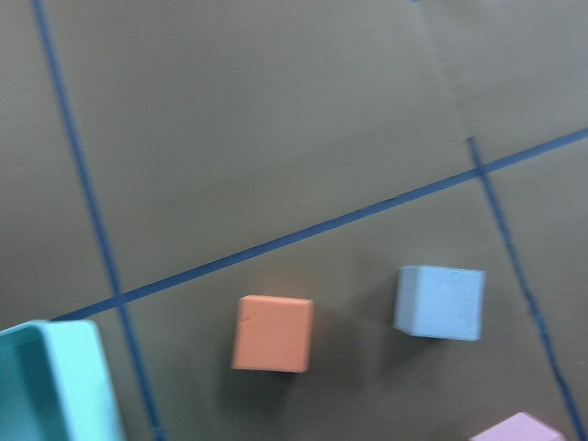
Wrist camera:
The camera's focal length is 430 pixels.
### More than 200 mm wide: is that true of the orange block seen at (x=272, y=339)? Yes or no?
no

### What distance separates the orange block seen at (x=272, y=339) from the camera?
approx. 378 mm

